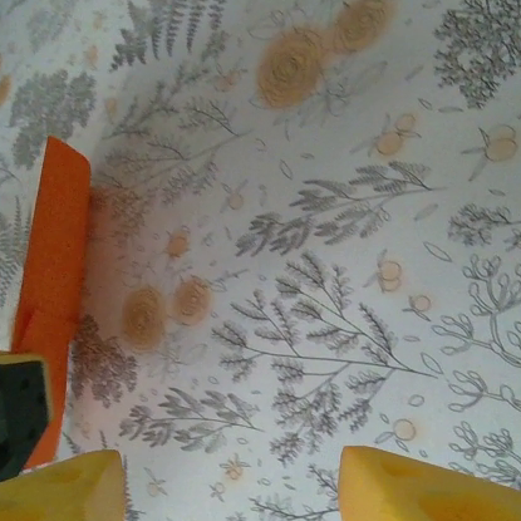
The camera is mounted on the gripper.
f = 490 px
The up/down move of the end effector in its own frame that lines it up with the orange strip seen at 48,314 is 7.2 cm down.
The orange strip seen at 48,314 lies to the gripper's left.
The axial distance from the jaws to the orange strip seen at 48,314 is 19.8 cm.
